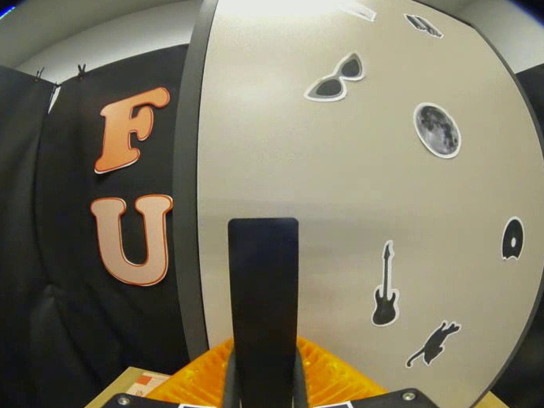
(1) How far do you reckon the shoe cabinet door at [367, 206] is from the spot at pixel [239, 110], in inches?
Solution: 3.9
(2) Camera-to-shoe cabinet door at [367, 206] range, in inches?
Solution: 5.7
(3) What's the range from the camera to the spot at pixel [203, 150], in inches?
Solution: 5.7
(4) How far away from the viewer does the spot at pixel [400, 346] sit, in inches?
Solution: 5.5
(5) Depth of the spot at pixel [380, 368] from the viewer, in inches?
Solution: 5.4
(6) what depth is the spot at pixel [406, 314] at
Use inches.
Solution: 5.6
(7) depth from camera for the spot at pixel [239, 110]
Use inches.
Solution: 5.8
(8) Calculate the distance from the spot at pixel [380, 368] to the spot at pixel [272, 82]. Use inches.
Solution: 9.3
